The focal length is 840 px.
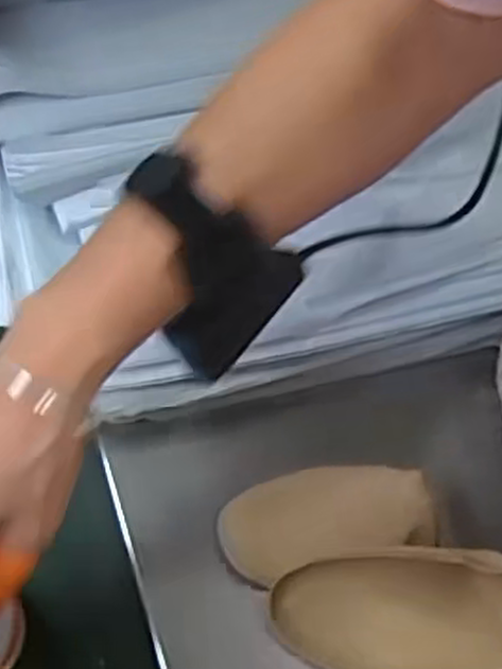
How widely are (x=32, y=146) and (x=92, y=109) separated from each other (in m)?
0.040

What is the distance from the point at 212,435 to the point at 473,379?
0.580 ft

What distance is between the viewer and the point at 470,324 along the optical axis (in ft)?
1.781

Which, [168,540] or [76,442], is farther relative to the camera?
[168,540]

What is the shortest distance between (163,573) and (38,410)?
188mm

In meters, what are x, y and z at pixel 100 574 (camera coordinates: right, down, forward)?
(-0.087, 0.138, 0.471)

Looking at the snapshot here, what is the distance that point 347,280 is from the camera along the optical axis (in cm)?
50.4

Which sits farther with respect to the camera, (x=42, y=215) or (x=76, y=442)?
(x=42, y=215)

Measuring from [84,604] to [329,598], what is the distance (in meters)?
0.138

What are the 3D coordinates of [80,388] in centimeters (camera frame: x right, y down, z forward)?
(-6.6, 2.1, 31.5)

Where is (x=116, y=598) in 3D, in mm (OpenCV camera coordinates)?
(-77, 151, 468)

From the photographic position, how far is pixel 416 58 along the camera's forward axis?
0.314 meters

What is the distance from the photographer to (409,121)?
1.101 ft

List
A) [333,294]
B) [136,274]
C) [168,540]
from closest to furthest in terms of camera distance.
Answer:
[136,274] → [333,294] → [168,540]

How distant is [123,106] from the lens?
0.471 m

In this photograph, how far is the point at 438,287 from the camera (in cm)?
51.6

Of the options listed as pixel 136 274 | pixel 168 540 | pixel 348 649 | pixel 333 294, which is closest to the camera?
pixel 136 274

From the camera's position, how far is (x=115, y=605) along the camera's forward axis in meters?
0.467

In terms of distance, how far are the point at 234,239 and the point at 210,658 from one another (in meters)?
0.249

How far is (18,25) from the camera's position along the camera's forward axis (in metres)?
0.472

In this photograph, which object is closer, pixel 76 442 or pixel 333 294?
pixel 76 442

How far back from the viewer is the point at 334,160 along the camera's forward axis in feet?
1.077

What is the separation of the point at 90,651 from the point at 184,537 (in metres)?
0.140
